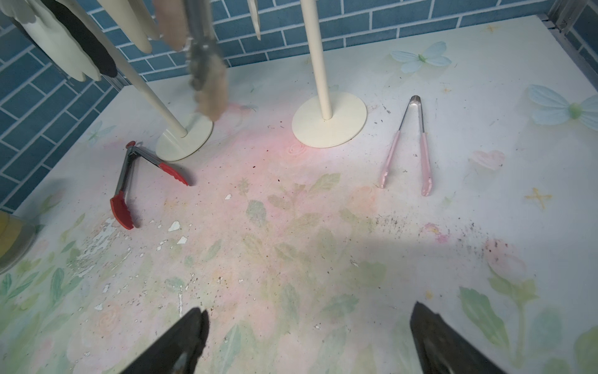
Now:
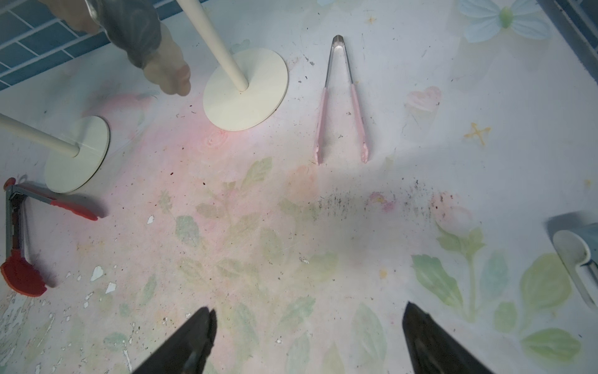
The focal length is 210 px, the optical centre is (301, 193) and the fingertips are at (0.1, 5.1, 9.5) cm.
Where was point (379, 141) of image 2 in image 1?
[440, 183]
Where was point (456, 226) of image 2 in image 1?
[509, 272]
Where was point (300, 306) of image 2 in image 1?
[343, 302]
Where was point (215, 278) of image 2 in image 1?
[271, 256]
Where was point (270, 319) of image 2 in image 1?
[313, 305]
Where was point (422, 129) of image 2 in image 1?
[483, 182]
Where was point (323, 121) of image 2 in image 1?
[392, 156]
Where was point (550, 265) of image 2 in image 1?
out of view
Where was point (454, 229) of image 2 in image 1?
[506, 274]
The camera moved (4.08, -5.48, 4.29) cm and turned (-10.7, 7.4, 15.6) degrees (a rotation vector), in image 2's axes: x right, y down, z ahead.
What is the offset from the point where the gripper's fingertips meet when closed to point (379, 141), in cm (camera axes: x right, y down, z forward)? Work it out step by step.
Same point in image 1: (440, 183)
Lens distortion: small, but non-square pixels can throw off triangulation
Depth ≈ 25.4 cm
Right of the camera ≈ 9.4 cm
Down from the camera ≈ -5.8 cm
Offset = (right, down, depth) - fingertips = (9.4, -5.8, 25.4) - (0.1, 5.1, 9.5) = (9.3, -10.9, 15.9) cm
If I closed now, would that point be between the fingertips? no
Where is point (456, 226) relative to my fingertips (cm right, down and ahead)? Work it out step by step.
Same point in image 1: (509, 272)
Lens distortion: small
Corrected for the turn = (509, 272) rotated by (10.7, -7.4, -15.6) degrees = (464, 177)
Disparity in y = 177 - 226 = -49 px
Pixels from centre = 177 - 193 = -16 px
Depth = (focal length * move down - pixels from centre * move ahead) / disparity = (210 * (-5.48) - (-16) * 4.29) / (-49) = (-1150.8 - (-68.64)) / (-49) = -1082.16 / (-49) = 22.1 cm
Right of the camera ≈ 16.3 cm
Down from the camera ≈ 3.1 cm
Offset = (right, down, depth) - fingertips = (16.3, 3.1, 22.1) - (0.1, 5.1, 9.5) = (16.2, -2.0, 12.6) cm
If I closed now, would that point be between the fingertips? no
